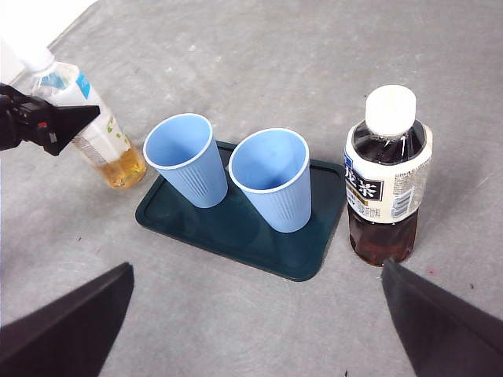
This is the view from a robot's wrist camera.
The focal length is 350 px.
Please report the distance between the lens and the held bottle near (x=105, y=141). Answer in a sentence.
=> The picture puts the held bottle near (x=105, y=141) at a depth of 456 millimetres.
Say whether the arm needs to shift left or right to align with the held bottle near (x=105, y=141). Answer in a sentence.
=> To line up with the held bottle near (x=105, y=141), the gripper must shift left.
